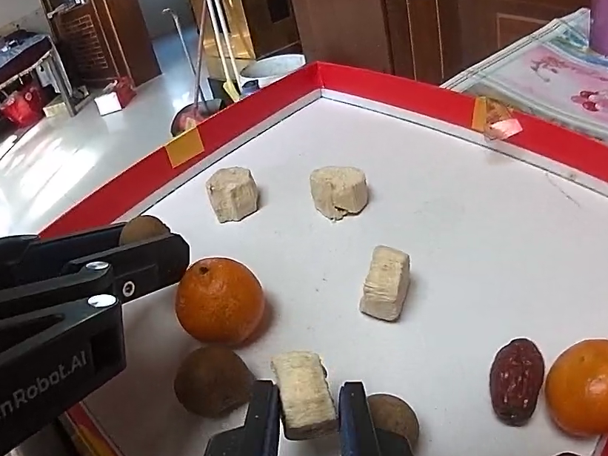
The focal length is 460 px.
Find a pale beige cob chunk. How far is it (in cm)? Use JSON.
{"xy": [304, 394], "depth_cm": 11.8}
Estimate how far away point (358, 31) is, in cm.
138.8
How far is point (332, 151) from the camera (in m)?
0.270
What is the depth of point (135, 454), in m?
0.152
